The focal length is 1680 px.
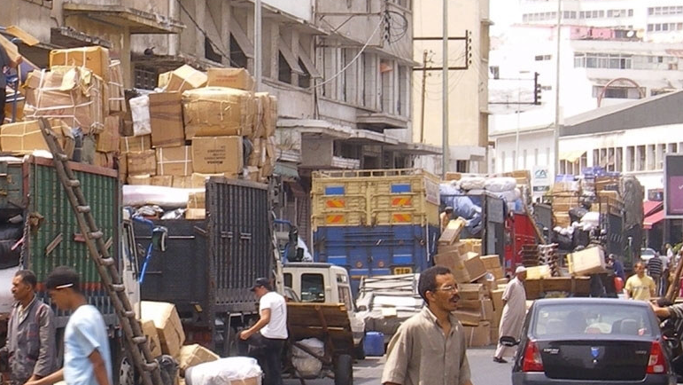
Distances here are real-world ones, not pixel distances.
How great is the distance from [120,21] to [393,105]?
27825 millimetres

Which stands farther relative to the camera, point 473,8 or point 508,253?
point 473,8

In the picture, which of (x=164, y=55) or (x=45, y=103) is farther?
(x=164, y=55)

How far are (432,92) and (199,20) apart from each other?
3450 cm

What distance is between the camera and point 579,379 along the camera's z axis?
1797 cm

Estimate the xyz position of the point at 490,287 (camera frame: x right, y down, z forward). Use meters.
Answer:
(3.31, 2.13, 37.80)

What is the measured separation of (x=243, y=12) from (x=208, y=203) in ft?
75.7

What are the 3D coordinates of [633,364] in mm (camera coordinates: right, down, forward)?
(3073, 1814, 17977)

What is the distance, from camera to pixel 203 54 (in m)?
41.8

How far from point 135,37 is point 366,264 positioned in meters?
6.96

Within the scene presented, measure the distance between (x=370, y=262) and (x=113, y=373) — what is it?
17840 millimetres

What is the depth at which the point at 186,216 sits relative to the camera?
2232cm

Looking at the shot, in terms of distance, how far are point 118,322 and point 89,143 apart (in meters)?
2.78

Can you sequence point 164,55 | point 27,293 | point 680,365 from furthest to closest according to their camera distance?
point 164,55 → point 680,365 → point 27,293

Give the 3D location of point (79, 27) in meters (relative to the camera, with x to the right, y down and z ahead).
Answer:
(-4.98, -3.15, 31.76)

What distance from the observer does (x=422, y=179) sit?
3612 cm

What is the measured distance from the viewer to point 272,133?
91.6 feet

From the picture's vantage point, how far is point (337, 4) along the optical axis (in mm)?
51219

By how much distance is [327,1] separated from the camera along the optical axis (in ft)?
165

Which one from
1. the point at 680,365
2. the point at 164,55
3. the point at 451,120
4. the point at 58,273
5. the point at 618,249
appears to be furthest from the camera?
the point at 451,120

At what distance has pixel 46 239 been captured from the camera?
16749 millimetres

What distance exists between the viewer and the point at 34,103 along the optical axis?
19442 mm

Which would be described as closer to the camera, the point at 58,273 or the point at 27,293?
the point at 58,273
